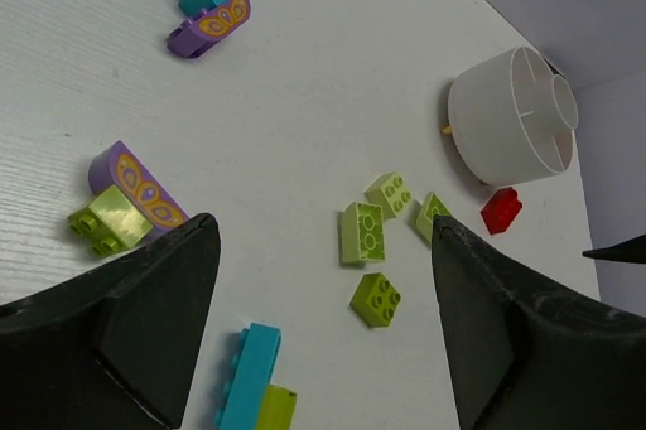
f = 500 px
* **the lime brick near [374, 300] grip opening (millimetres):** 37
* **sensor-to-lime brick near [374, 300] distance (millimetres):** 394
